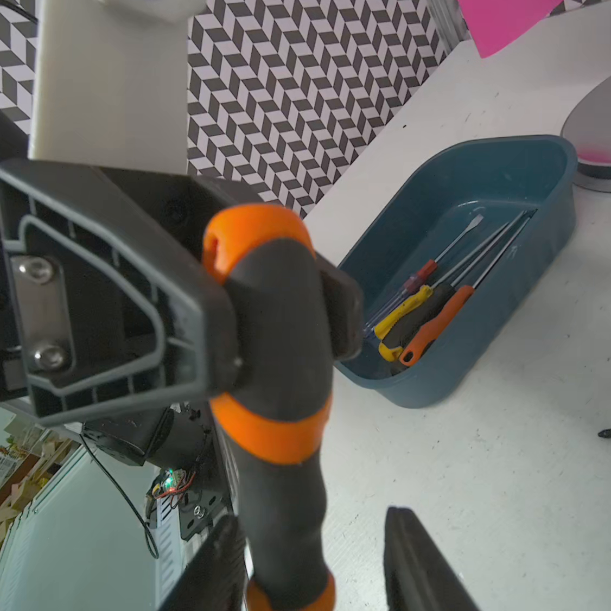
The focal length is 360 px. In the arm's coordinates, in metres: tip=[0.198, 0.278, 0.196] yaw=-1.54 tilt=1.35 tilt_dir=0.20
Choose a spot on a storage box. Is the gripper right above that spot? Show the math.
Storage box: pixel (473, 331)
Where the gripper would land: (291, 520)
Offset right in the picture ≈ 0.055 m
Offset up in the picture ≈ 0.148 m
Picture right, in the arm's axes = (cos(yaw), sin(yaw)) = (cos(-1.54), sin(-1.54)) = (0.031, -1.000)
Picture up, in the arm's axes = (-sin(yaw), cos(yaw)) = (1.000, 0.031)
Move = offset right × picture right + offset up × picture up = 0.055 × (0.031, -1.000) + 0.148 × (1.000, 0.031) = (0.150, -0.050) m
Target = tip + move = (0.198, 0.278) + (0.150, -0.050) = (0.348, 0.228) m
Length of the move = √(0.150² + (-0.050)²) = 0.158 m
Lined up (within 0.02 m)? 0.158 ≥ 0.02, so no
